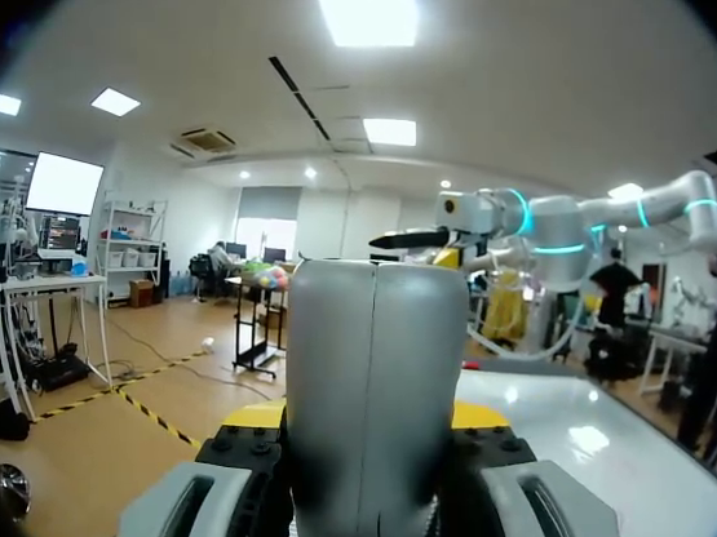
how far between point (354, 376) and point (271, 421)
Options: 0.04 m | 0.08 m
0.04 m
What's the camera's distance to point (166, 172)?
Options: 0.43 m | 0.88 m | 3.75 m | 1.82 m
3.75 m
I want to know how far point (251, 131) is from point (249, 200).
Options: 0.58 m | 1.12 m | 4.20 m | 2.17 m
2.17 m
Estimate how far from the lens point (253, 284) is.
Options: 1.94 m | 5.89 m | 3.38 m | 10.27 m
1.94 m
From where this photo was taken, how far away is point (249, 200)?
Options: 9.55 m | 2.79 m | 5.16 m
5.16 m
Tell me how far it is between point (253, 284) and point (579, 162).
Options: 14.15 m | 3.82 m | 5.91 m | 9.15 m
3.82 m
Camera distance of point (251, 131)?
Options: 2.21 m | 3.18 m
3.18 m
